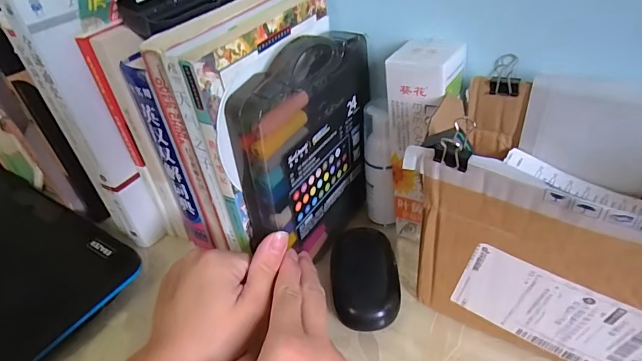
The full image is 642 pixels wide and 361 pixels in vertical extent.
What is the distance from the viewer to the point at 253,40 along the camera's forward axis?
0.268 meters

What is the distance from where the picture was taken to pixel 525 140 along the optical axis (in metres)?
0.303

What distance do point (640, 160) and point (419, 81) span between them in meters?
0.153

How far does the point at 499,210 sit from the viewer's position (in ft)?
0.753

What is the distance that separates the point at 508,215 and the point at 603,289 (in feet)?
0.224

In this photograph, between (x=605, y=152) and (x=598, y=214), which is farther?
(x=605, y=152)

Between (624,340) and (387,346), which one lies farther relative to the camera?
(387,346)

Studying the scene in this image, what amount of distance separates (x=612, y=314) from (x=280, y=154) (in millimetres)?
225

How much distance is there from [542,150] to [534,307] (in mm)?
114

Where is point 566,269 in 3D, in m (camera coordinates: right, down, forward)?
(0.142, 0.052, 0.233)

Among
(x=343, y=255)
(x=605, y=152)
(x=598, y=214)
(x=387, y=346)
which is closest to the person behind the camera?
(x=598, y=214)

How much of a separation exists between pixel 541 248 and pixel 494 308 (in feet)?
0.241

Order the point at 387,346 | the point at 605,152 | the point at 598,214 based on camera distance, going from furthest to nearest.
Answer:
the point at 387,346 → the point at 605,152 → the point at 598,214

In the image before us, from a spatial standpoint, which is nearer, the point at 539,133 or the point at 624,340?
the point at 624,340

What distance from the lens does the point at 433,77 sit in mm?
279

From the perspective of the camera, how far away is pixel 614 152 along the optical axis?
10.65 inches

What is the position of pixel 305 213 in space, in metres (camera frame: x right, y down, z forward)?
(-0.013, 0.026, 0.325)

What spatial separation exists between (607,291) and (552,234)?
0.164 ft

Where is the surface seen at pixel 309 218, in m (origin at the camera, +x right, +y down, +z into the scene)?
(-0.010, 0.031, 0.334)

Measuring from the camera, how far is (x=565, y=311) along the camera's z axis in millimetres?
252

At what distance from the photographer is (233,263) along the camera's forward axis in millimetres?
296

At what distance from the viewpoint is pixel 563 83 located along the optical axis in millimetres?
261

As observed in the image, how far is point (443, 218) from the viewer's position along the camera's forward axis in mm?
262
